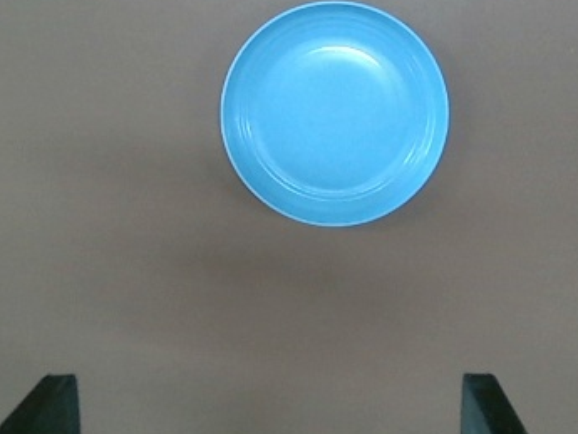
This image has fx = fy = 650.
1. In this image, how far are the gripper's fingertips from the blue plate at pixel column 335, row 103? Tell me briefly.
About 42.6 cm.
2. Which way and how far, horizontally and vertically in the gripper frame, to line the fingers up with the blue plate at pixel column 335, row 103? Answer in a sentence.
The gripper should go 2.9 cm right and 6.1 cm up.
